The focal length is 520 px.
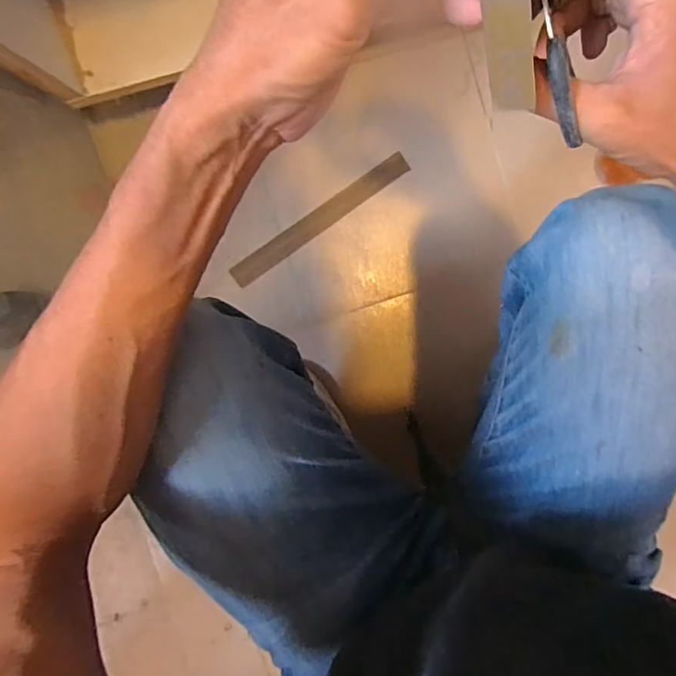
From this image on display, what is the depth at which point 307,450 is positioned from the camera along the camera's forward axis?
35.7 centimetres

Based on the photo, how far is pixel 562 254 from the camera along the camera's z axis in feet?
0.993

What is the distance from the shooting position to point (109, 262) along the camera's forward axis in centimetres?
22.2

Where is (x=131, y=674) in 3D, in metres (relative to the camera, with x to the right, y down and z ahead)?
(-0.263, 0.436, 0.766)

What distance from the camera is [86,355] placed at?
23.7 centimetres

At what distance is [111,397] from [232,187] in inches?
4.34

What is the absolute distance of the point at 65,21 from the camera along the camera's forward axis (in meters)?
0.496

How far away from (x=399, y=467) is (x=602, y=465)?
1.164 ft

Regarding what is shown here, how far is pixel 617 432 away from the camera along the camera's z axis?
0.322 metres

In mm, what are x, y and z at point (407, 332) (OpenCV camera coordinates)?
(96, -10, 679)

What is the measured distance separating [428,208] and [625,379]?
402mm

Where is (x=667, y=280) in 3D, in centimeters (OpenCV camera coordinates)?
(18.7, -3.3, 26.9)

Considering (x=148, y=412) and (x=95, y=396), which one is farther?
(x=148, y=412)

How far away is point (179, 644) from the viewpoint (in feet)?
2.587

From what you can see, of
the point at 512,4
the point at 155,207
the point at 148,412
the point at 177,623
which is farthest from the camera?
the point at 177,623

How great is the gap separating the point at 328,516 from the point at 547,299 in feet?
0.716

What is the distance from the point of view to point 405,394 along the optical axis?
68.2 centimetres

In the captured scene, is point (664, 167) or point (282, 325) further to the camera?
point (282, 325)

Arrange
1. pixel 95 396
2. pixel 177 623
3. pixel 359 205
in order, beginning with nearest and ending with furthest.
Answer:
pixel 95 396 → pixel 359 205 → pixel 177 623

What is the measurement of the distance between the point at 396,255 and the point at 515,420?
12.82 inches

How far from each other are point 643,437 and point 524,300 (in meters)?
0.115

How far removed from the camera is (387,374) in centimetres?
68.1

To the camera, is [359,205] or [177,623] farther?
[177,623]
